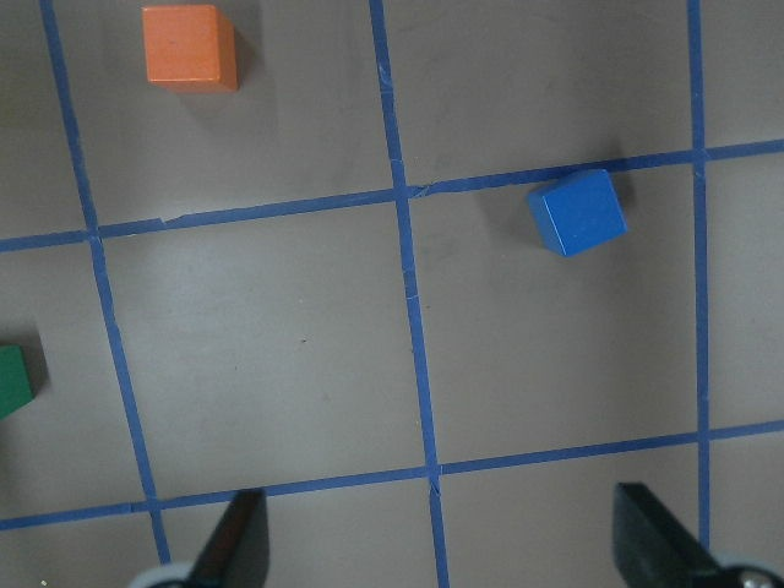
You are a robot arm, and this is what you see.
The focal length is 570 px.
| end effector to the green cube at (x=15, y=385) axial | 28.8cm. |
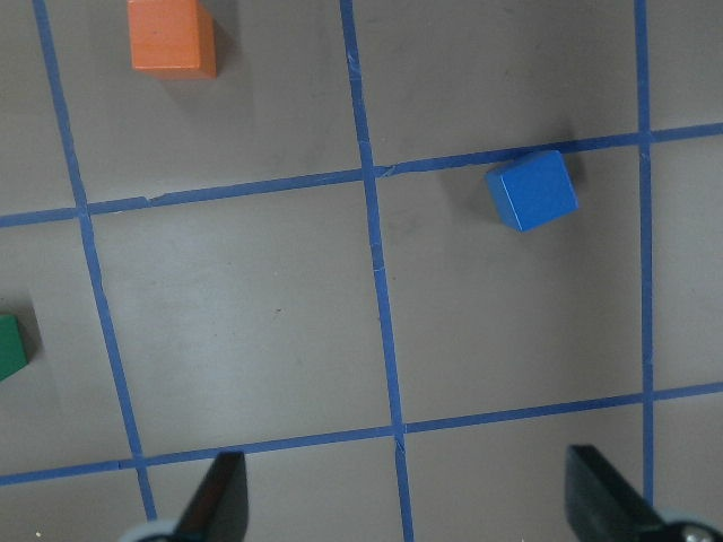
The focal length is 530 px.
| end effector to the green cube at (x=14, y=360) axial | 28.7cm. |
